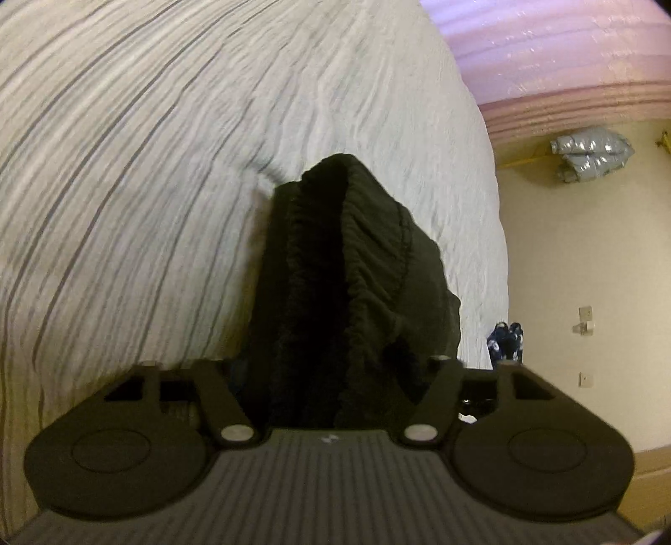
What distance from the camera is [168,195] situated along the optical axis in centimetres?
10.3

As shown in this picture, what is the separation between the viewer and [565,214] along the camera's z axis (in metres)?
1.74

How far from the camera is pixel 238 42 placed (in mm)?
142

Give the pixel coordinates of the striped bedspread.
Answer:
(147,168)

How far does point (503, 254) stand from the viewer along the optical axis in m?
1.00

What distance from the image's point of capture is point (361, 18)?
31.5 cm

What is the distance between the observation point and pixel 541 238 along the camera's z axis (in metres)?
1.78

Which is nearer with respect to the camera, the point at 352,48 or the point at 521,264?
the point at 352,48

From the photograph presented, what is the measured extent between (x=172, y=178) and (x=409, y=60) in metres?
0.51

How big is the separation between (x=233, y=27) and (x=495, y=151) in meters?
2.35

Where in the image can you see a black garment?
[357,252]

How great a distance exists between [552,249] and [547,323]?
509mm

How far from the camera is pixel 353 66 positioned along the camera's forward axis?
0.28m

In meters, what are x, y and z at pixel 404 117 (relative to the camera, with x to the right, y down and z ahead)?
(0.098, -0.199, 0.366)

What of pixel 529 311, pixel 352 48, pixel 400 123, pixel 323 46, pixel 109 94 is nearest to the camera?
pixel 109 94

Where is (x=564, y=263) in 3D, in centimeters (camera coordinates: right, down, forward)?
(151.9, -5.5, 163.0)

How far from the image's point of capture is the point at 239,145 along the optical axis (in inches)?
5.43

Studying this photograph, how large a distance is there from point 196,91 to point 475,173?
80.3 centimetres

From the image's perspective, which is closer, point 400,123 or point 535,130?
point 400,123
